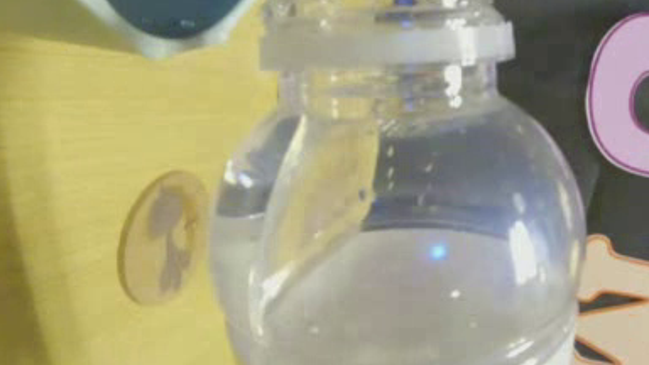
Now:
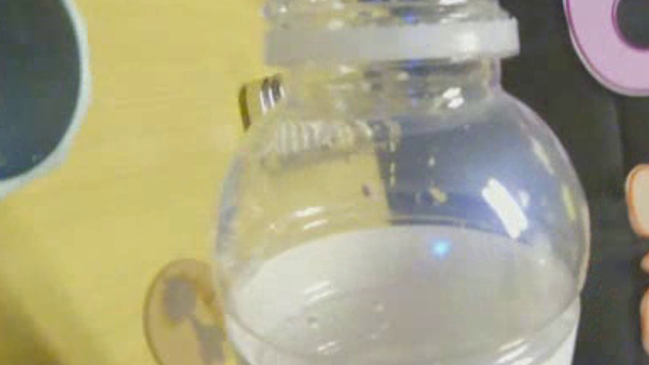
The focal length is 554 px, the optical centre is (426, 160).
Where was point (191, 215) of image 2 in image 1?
[196, 134]
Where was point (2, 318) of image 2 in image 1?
out of view
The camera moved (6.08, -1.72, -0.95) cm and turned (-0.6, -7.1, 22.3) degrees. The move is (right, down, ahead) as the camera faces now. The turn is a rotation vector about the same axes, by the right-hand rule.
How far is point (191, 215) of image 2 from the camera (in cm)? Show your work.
In image 1: (196, 134)
Lens distortion: too large to triangulate
Depth by eye ≈ 36.3 cm
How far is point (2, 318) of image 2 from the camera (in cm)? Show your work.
In image 1: out of view, so can't triangulate
Depth by eye ≈ 19.6 cm
